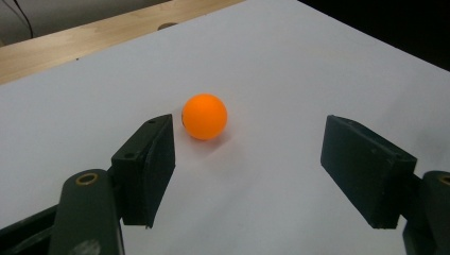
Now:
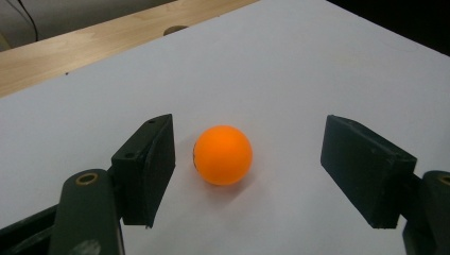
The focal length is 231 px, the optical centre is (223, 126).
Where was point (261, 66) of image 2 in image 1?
[241, 55]
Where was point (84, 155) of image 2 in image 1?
[94, 120]
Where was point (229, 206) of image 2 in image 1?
[210, 157]
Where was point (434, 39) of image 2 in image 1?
[397, 38]
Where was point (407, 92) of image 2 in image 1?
[362, 78]
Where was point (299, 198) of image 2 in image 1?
[266, 152]
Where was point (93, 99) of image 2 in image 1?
[100, 79]
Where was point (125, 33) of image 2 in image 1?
[124, 28]
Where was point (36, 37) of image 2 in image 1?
[31, 35]
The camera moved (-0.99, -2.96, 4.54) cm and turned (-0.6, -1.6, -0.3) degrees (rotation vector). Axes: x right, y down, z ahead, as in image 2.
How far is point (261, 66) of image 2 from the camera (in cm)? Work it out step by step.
Match in image 1: (241, 55)
Lens distortion: small
Corrected for the turn = (241, 55) rotated by (0.6, 1.6, 0.3) degrees = (248, 52)
Shift in y = 52 - 66 = -14 px
Pixels from centre = 52 - 126 = -74 px
Depth = (focal length * move down - pixels from centre * move ahead) / shift = (231 * (-2.96) - (-74) * 4.54) / (-14) = (-683.76 - (-335.96)) / (-14) = -347.8 / (-14) = 24.8 cm
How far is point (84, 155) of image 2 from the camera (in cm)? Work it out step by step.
Match in image 1: (94, 120)
Lens distortion: small
Corrected for the turn = (94, 120) rotated by (0.6, 1.6, 0.3) degrees = (102, 117)
Shift in y = 117 - 155 = -38 px
Pixels from centre = 117 - 126 = -9 px
Depth = (focal length * move down - pixels from centre * move ahead) / shift = (231 * (-2.96) - (-9) * 4.54) / (-38) = (-683.76 - (-40.86)) / (-38) = -642.9 / (-38) = 16.9 cm
